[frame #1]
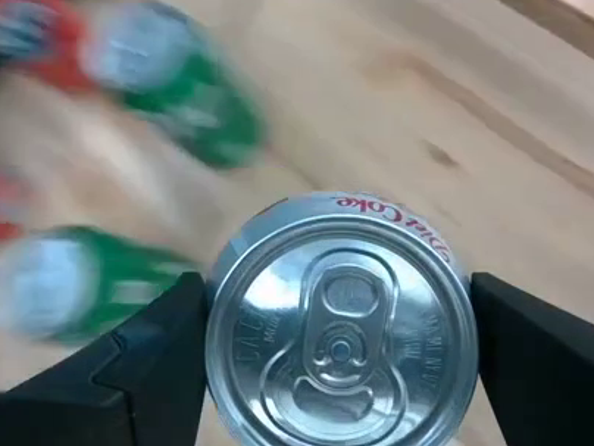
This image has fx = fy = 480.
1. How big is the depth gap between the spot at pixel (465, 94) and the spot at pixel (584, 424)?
0.258 m
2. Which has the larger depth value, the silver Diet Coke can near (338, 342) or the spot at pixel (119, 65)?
the spot at pixel (119, 65)
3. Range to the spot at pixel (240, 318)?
0.097 m
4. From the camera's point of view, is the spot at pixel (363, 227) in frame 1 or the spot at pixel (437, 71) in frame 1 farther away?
the spot at pixel (437, 71) in frame 1
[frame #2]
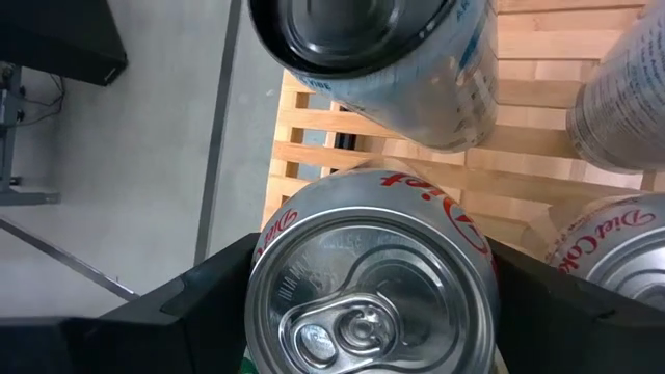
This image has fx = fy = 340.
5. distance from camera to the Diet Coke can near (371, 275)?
0.077 m
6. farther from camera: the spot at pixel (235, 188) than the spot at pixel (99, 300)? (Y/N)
N
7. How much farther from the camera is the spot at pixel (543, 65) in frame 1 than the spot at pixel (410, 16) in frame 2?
0.246 m
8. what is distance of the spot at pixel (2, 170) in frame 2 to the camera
2.009 m
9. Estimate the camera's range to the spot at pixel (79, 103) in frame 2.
2.090 m
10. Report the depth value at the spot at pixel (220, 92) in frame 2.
1.591 m
